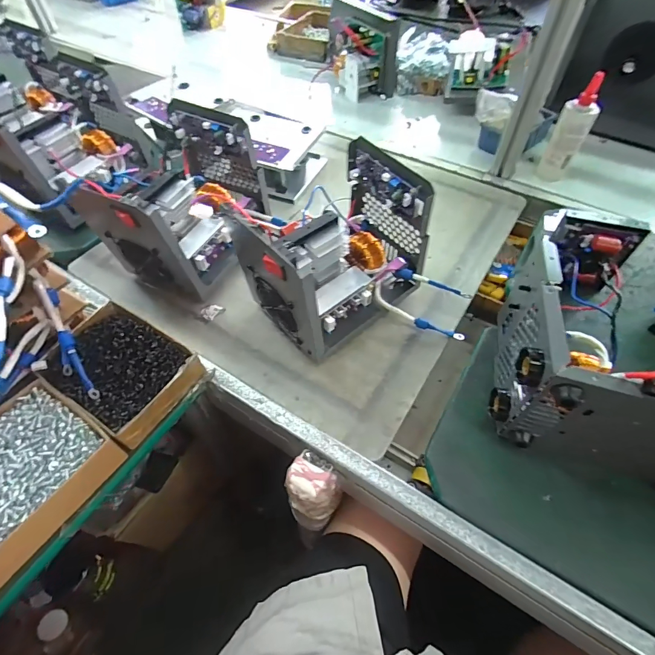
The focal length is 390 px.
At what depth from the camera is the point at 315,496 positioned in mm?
453

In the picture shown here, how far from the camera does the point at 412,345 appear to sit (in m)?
0.55

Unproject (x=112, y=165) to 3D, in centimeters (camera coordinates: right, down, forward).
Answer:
(-40.1, -30.2, 72.9)

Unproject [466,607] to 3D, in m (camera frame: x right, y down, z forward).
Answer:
(0.251, 0.504, 0.703)

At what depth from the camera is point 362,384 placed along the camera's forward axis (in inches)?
20.35

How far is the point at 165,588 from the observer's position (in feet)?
3.06

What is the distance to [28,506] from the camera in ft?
1.33

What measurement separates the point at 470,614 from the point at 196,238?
797mm

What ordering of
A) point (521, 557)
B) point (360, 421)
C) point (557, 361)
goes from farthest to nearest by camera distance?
point (360, 421), point (521, 557), point (557, 361)

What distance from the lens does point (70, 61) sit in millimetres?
683

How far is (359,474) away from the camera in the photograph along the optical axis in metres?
0.45

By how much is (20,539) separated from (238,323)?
0.34 m

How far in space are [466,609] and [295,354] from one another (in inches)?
22.69

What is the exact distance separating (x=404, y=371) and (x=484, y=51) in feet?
2.38

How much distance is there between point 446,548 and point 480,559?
46mm

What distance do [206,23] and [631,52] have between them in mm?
1172

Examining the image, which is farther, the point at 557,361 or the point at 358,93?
the point at 358,93

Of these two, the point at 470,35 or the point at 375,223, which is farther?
the point at 470,35

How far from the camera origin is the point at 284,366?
0.54m

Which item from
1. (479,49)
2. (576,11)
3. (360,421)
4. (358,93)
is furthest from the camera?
(358,93)

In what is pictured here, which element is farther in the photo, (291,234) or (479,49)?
(479,49)

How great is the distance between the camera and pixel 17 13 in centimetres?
143.0

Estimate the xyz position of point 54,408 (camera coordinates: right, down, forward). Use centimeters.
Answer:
(-32.2, 9.5, 46.0)
